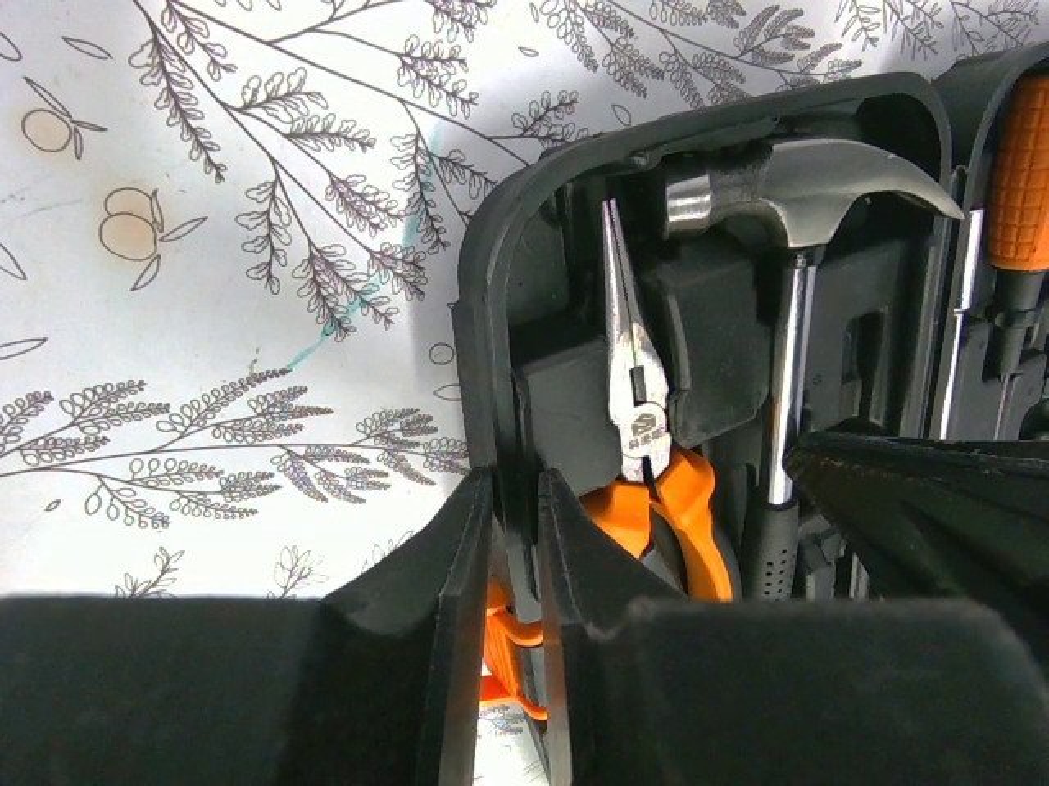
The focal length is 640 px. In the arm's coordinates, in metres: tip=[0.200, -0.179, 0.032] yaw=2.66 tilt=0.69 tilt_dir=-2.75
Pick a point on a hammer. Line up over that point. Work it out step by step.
Hammer: pixel (803, 172)
Where the gripper would land: (512, 481)
Gap right in the picture ≈ 0.070 m
Gap up in the picture ≈ 0.068 m
Picture right, in the arm's axes = (cos(yaw), sin(yaw)) = (cos(2.66), sin(2.66)) = (-0.886, 0.463)
Picture up, in the arm's axes = (-sin(yaw), cos(yaw)) = (-0.463, -0.886)
Move = gap right · picture right + gap up · picture up = 0.070 · (-0.886, 0.463) + 0.068 · (-0.463, -0.886) = (-0.094, -0.028) m
Target = tip + move = (0.200, -0.179) + (-0.094, -0.028) = (0.106, -0.207) m
Distance to move = √((-0.094)² + (-0.028)²) = 0.098 m
Lined up before moving (within 0.02 m)? 0.098 ≥ 0.02, so no
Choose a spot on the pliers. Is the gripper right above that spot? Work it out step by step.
Pliers: pixel (636, 393)
Where the gripper would land: (512, 481)
Gap right in the picture ≈ 0.036 m
Gap up in the picture ≈ 0.015 m
Picture right, in the arm's axes = (cos(yaw), sin(yaw)) = (cos(2.66), sin(2.66)) = (-0.886, 0.463)
Picture up, in the arm's axes = (-sin(yaw), cos(yaw)) = (-0.463, -0.886)
Move = gap right · picture right + gap up · picture up = 0.036 · (-0.886, 0.463) + 0.015 · (-0.463, -0.886) = (-0.039, 0.003) m
Target = tip + move = (0.200, -0.179) + (-0.039, 0.003) = (0.161, -0.176) m
Distance to move = √((-0.039)² + 0.003²) = 0.039 m
Lined up (within 0.02 m)? 0.039 ≥ 0.02, so no
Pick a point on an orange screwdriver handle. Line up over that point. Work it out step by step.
Orange screwdriver handle: pixel (1020, 164)
Where the gripper would land: (512, 481)
Gap right in the picture ≈ 0.186 m
Gap up in the picture ≈ 0.070 m
Picture right, in the arm's axes = (cos(yaw), sin(yaw)) = (cos(2.66), sin(2.66)) = (-0.886, 0.463)
Picture up, in the arm's axes = (-sin(yaw), cos(yaw)) = (-0.463, -0.886)
Move = gap right · picture right + gap up · picture up = 0.186 · (-0.886, 0.463) + 0.070 · (-0.463, -0.886) = (-0.197, 0.024) m
Target = tip + move = (0.200, -0.179) + (-0.197, 0.024) = (0.003, -0.155) m
Distance to move = √((-0.197)² + 0.024²) = 0.198 m
Lined up before moving (within 0.02 m)? 0.198 ≥ 0.02, so no
